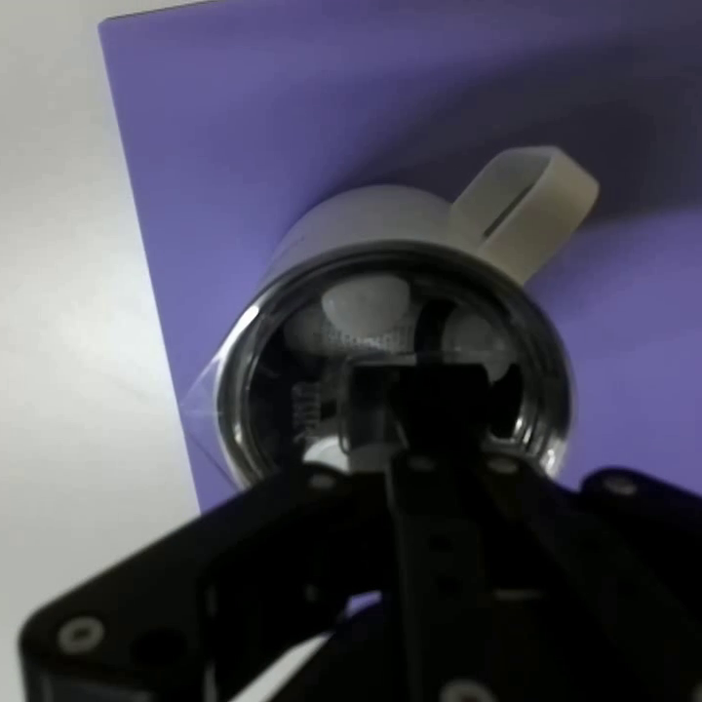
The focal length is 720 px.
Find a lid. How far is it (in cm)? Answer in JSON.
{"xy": [404, 300], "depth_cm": 16.6}
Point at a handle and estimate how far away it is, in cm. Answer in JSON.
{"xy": [521, 208], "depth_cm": 16.7}
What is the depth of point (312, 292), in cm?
16.6
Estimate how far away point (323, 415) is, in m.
0.180
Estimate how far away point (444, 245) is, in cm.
15.7
